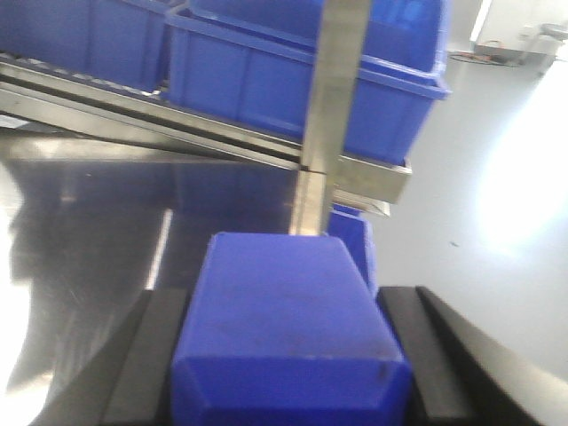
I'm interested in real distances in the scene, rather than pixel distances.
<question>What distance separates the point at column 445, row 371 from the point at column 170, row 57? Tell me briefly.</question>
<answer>~73.3 centimetres</answer>
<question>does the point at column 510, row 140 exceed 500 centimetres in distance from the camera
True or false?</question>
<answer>false</answer>
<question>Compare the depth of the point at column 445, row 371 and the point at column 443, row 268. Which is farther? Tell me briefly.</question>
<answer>Farther: the point at column 443, row 268</answer>
